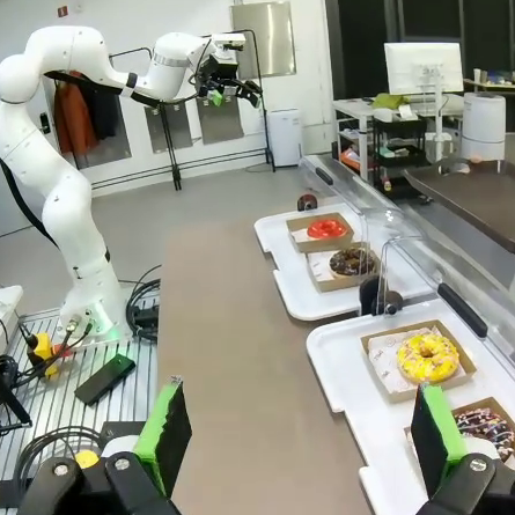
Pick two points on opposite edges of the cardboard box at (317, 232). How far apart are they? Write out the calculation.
Physical size ~ 14.3 cm
Endpoints: (290, 237), (352, 228)
Size in pixels = sqrt((352 - 290)**2 + (237 - 228)**2) = 63 px
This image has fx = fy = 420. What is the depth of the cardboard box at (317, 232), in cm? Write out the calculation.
Distance from the camera = focal length * physical size / size in pixels = 420 * 14.3 / 63 = 95.3 cm
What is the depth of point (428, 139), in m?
2.914
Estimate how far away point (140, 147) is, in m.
3.770
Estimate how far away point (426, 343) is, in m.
0.594
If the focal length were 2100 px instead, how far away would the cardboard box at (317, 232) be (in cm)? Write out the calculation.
Distance from the camera = focal length * physical size / size in pixels = 2100 * 14.3 / 63 = 476.7 cm
